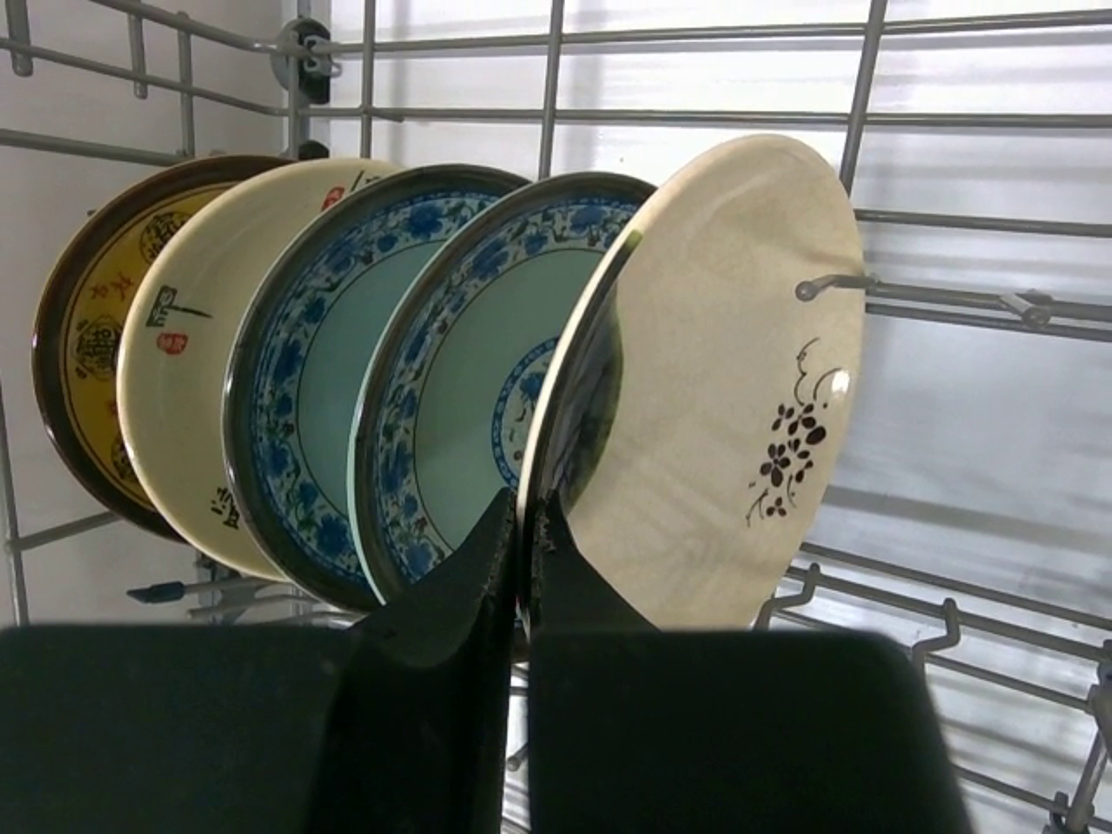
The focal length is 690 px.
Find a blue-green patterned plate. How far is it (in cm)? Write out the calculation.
Pixel: (322, 308)
Endpoints: (274, 561), (411, 171)
Size in pixels = √((411 - 274)² + (561 - 171)²) = 413 px
True size ≈ 11.9 cm
Depth = focal length × true size / size in pixels = 690 × 11.9 / 413 = 19.9 cm
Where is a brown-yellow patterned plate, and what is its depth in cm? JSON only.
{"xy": [101, 268], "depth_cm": 22.1}
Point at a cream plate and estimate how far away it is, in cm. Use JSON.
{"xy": [732, 383], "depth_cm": 20.1}
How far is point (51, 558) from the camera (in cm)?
27.2
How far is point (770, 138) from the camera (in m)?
0.150
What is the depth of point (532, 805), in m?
0.029
